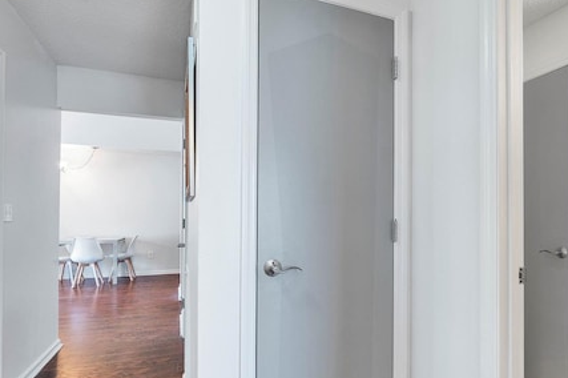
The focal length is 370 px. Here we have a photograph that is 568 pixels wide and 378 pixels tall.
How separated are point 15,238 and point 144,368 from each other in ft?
4.18

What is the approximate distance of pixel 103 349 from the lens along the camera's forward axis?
3325 mm

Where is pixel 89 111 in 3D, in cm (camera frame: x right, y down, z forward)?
(-174, -69, 365)

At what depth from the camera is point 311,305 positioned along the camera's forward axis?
5.07 ft

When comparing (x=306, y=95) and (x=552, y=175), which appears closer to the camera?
(x=306, y=95)

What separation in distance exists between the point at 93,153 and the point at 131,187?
853 millimetres

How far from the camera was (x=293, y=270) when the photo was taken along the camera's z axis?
5.03 ft

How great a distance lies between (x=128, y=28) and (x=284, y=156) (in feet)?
6.34

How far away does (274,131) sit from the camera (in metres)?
1.56

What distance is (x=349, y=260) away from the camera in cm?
160

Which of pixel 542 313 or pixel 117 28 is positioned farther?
pixel 117 28

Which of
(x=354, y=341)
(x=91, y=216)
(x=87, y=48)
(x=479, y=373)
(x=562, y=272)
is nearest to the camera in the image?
(x=479, y=373)

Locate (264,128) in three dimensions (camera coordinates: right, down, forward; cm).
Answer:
(-7, -24, 155)

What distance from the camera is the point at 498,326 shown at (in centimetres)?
119

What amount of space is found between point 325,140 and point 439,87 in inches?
21.3

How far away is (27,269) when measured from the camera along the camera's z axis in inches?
113

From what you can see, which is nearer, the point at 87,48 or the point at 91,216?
the point at 87,48

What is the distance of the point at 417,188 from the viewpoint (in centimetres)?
166

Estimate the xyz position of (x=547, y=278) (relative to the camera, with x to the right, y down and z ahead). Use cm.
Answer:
(169, 57, 215)

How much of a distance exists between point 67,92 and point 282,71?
9.12ft

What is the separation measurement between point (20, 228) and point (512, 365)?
10.1 feet

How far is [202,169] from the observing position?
147 centimetres

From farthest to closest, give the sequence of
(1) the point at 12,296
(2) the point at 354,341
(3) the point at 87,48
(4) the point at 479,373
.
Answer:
1. (3) the point at 87,48
2. (1) the point at 12,296
3. (2) the point at 354,341
4. (4) the point at 479,373
